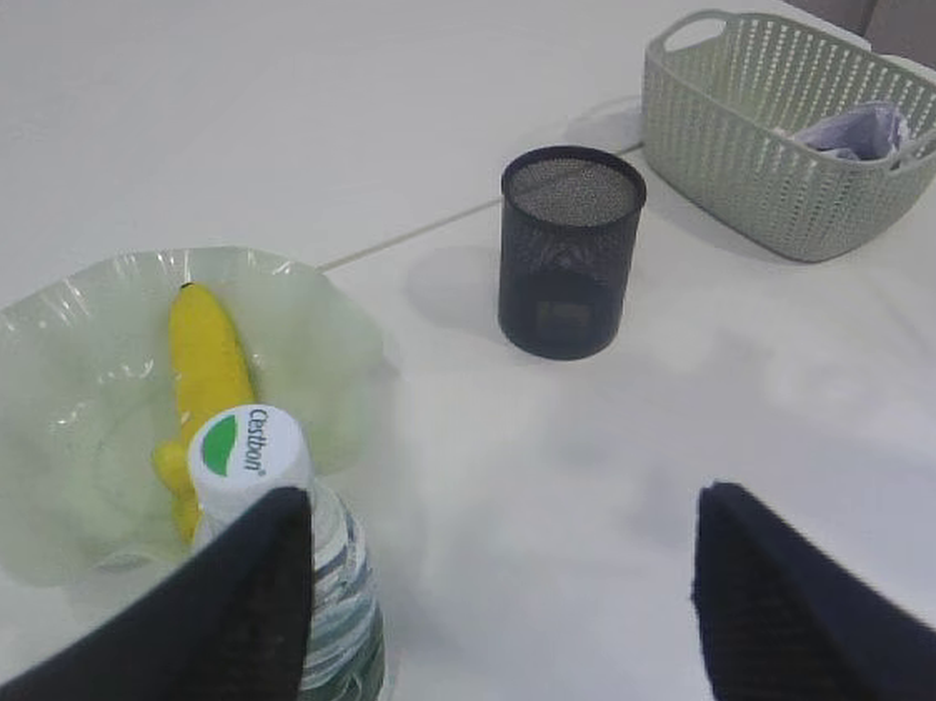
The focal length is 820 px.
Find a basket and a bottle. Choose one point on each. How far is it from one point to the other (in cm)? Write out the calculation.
Basket: at (756, 139), depth ≈ 54.1 cm
Bottle: at (345, 618), depth ≈ 27.2 cm
Offset across the image ≈ 31.3 cm
Depth offset = 54.1 - 27.2 = 26.9 cm
Distance = √(offset across the image² + depth offset²) = √(31.3² + 26.9²) = 41.3 cm
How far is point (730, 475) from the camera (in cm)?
44.4
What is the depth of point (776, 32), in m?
0.667
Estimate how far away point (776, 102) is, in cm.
69.0
